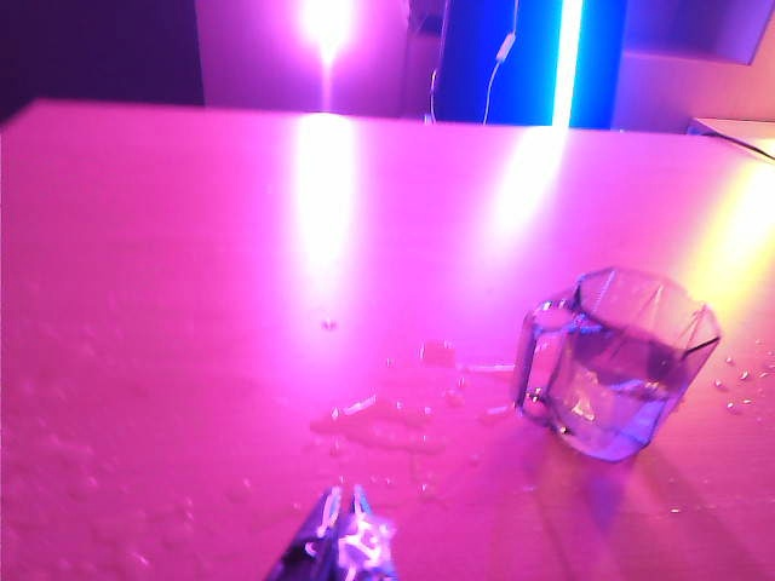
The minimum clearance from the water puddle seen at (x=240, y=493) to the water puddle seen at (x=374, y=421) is 5.3cm.
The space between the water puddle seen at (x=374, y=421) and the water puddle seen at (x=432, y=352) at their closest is 4.8cm.
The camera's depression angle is 34°.
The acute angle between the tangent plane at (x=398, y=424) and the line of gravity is 90°.
